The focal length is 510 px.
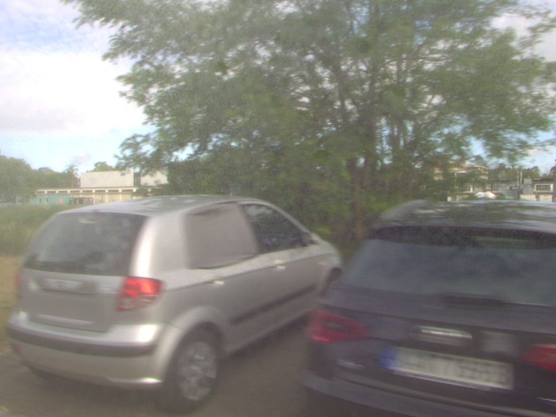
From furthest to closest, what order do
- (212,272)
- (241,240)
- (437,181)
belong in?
(437,181) → (241,240) → (212,272)

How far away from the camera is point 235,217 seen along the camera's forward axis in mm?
4424

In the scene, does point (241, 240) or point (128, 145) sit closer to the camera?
point (241, 240)

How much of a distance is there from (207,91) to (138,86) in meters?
1.08

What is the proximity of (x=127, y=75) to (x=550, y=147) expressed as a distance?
9.87 metres

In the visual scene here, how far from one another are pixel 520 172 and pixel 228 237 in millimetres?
7199

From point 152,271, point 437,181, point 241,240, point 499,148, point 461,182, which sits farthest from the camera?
point 437,181

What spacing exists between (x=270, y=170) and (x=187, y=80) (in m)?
2.52

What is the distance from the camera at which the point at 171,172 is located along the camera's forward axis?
8.75 metres

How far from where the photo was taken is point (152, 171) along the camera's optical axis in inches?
357

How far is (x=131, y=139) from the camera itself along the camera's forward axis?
8857 mm

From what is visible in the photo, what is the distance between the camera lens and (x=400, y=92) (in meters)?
8.33

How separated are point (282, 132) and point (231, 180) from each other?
4.93 feet

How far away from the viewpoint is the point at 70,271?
11.8 feet

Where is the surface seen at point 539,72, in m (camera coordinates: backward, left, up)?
(-8.80, -4.54, 2.28)

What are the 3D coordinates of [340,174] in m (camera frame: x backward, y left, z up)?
(-7.37, -0.90, 0.47)

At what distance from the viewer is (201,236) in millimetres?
3944

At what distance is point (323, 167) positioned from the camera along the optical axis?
277 inches

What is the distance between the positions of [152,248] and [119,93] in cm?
772

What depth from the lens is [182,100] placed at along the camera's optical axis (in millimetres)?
8097

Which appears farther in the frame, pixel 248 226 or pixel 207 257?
pixel 248 226

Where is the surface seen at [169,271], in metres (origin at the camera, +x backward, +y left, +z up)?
(-3.52, 0.75, -0.41)
